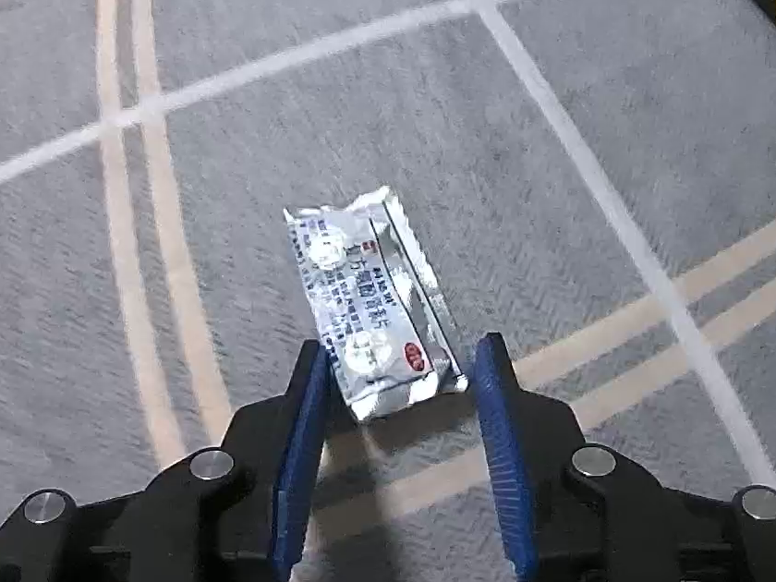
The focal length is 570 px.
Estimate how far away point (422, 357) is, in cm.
12.7
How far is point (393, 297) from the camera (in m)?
0.134
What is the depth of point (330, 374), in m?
0.118
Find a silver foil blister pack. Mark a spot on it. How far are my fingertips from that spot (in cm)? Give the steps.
Where the fingertips would meet: pixel (406, 365), depth ≈ 13.1 cm
Silver foil blister pack: pixel (387, 333), depth ≈ 12.9 cm
Ahead = object depth - fingertip depth = 12.9 - 13.1 = -0.2 cm
Right of the fingertips ≈ -0.4 cm
Down from the fingertips ≈ -0.8 cm
Straight-line distance = √(ahead² + right² + down²) = √((-0.2)² + (-0.4)² + (-0.8)²) = 0.9 cm
